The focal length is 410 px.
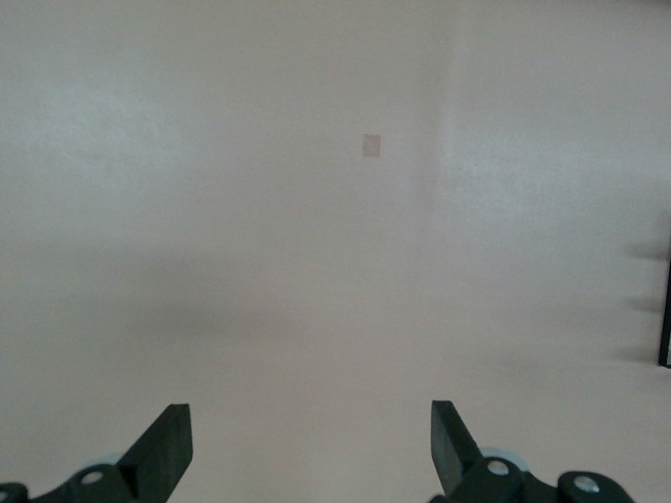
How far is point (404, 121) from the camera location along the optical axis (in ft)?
1.828

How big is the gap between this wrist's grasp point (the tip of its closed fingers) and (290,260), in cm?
41.7

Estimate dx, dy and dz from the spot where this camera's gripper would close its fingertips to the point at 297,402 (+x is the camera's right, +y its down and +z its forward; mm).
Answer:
(-51, 153, 430)

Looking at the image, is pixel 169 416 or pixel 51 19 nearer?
pixel 169 416

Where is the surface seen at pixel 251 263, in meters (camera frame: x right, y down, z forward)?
(-0.124, 0.011, 0.573)

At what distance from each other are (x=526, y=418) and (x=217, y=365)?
465 mm

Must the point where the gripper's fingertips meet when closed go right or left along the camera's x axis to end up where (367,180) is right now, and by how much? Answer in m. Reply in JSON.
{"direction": "right", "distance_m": 0.050}

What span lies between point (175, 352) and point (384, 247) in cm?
33.5

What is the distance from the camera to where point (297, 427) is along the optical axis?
1.961ft

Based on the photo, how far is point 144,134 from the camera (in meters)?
0.552

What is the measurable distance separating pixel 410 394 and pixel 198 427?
315 millimetres

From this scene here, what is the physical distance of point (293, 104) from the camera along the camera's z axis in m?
0.552

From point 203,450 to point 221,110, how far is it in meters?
0.490

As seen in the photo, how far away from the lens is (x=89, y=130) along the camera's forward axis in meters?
0.550

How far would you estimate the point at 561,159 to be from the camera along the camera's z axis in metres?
0.566

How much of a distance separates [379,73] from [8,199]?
0.539 metres

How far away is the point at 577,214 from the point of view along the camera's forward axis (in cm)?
57.4

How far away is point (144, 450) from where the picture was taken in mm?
117

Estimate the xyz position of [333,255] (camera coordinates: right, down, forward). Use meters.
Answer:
(-0.007, -0.001, 0.574)

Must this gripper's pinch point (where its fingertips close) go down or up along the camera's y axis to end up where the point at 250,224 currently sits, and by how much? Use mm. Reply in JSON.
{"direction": "up", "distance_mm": 106}

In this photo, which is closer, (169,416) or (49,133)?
(169,416)

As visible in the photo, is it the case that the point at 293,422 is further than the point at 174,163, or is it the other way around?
the point at 293,422

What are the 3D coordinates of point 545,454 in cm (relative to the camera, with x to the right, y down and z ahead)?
(31.3, 30.0, 60.9)

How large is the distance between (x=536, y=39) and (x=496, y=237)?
0.901 ft

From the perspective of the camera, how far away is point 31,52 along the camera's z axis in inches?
21.22
